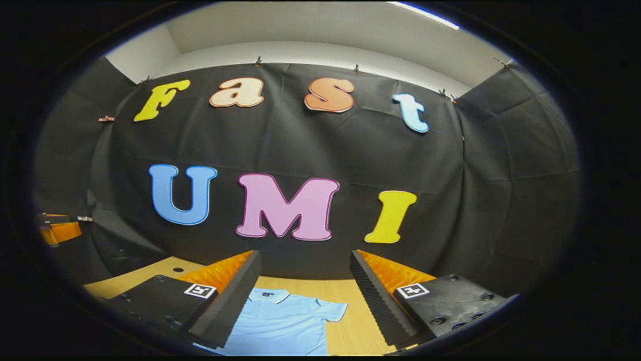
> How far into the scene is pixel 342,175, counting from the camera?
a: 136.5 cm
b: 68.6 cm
b
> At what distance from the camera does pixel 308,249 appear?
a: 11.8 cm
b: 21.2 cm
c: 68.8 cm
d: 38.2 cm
c
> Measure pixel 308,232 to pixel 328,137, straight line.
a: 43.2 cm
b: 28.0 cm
a
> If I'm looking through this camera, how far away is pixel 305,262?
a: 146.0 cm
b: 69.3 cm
b
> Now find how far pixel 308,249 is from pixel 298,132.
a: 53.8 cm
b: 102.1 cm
a
